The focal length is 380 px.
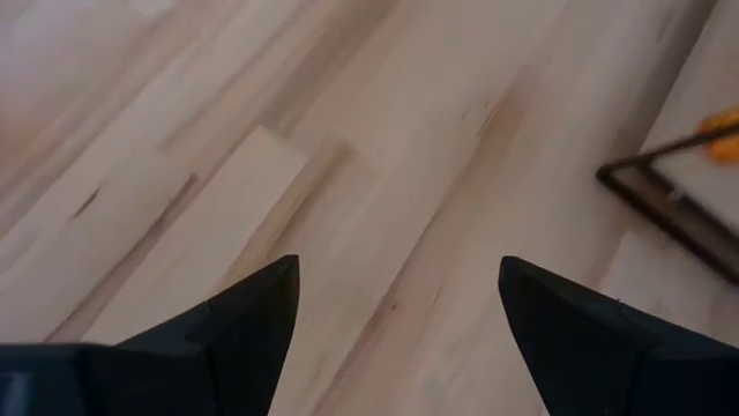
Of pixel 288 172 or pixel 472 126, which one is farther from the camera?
pixel 472 126

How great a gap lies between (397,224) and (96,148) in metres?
0.198

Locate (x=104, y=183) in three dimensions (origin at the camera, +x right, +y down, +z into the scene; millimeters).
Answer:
(-165, -17, 229)

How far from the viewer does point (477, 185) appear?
277 millimetres

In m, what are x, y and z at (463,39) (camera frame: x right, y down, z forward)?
(0.073, -0.136, 0.296)

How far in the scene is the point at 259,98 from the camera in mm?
256

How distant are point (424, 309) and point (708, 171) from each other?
0.743 ft

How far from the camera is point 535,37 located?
309 millimetres

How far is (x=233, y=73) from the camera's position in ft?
0.838

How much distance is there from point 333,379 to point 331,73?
0.209 metres

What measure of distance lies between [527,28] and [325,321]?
0.283 metres

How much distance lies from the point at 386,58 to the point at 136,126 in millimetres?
177

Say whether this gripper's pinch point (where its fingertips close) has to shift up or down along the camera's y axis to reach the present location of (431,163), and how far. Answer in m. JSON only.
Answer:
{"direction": "up", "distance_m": 0.054}

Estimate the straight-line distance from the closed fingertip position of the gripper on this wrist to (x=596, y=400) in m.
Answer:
0.054

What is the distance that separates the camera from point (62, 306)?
0.214m

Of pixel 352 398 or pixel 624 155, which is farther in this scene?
pixel 624 155

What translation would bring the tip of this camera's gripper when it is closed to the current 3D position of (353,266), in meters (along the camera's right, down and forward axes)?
(-0.022, 0.018, 0.141)

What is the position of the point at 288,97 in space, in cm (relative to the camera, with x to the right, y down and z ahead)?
(-5.8, -7.9, 26.0)

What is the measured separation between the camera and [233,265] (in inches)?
9.28

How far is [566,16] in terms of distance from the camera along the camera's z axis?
1.048ft

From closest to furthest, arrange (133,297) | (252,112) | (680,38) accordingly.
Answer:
(133,297), (252,112), (680,38)

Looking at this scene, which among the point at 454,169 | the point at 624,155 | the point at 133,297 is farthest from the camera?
the point at 624,155

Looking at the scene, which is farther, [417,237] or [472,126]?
[472,126]

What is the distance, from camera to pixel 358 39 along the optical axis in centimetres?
27.8

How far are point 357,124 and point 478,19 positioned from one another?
140mm

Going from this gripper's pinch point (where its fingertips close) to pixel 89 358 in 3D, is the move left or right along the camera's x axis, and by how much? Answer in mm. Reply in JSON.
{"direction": "left", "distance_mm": 38}

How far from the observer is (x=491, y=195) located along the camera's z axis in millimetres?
278
